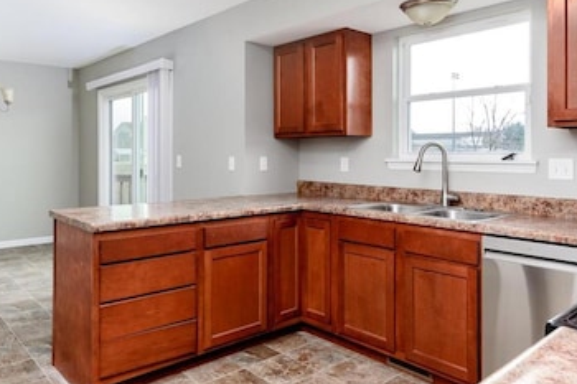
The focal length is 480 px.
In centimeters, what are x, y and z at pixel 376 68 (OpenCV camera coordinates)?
(64, -92, 359)

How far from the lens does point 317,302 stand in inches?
130

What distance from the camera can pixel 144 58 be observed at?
16.2 ft

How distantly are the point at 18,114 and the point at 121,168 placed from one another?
5.24 feet

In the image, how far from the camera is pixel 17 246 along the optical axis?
19.7ft

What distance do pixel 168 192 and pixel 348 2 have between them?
8.54 feet

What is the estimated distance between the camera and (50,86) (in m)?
6.15

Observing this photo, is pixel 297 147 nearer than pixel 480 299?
No

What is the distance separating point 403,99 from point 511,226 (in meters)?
1.38

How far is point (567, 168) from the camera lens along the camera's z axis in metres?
2.76

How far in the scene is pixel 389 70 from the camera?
139 inches

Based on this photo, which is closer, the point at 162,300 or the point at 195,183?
the point at 162,300

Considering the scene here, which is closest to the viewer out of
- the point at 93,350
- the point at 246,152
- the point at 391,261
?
the point at 93,350

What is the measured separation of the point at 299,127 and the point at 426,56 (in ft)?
3.39

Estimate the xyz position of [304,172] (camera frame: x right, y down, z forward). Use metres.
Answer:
(0.12, -0.18, 4.15)

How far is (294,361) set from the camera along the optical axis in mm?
2968

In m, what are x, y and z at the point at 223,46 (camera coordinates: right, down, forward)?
(-0.55, -1.22, 3.92)

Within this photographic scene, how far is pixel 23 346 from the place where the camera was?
9.95ft

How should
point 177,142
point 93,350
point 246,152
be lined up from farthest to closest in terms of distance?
1. point 177,142
2. point 246,152
3. point 93,350

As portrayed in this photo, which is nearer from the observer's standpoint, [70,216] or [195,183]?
[70,216]

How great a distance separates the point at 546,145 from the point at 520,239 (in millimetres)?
793

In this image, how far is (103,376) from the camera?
7.90 feet

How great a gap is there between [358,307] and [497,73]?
5.50ft
